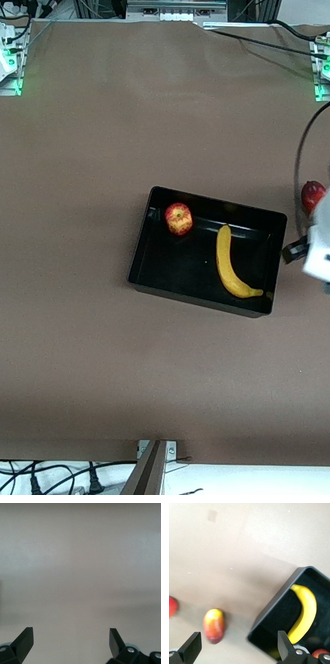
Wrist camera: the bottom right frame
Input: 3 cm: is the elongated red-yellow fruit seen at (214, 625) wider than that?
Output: Yes
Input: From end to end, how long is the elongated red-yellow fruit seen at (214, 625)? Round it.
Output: Approx. 12 cm
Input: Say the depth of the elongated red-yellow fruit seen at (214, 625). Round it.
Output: Approx. 41 cm
